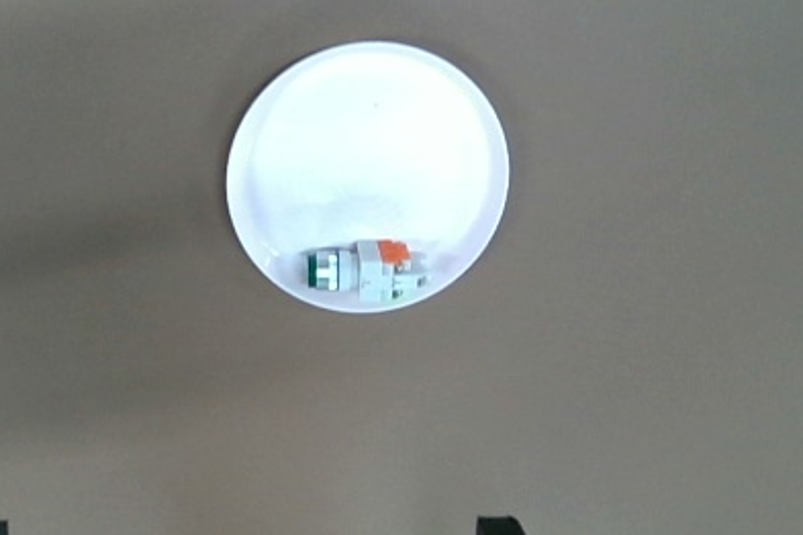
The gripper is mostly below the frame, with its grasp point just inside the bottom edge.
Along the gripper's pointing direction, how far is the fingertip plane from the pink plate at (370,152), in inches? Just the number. 14.7
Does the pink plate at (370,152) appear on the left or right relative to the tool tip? right
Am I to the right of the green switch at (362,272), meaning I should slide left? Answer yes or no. no
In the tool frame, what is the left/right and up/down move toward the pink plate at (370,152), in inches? right by 2.5; up by 3.1
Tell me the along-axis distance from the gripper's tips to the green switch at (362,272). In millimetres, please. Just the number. 363
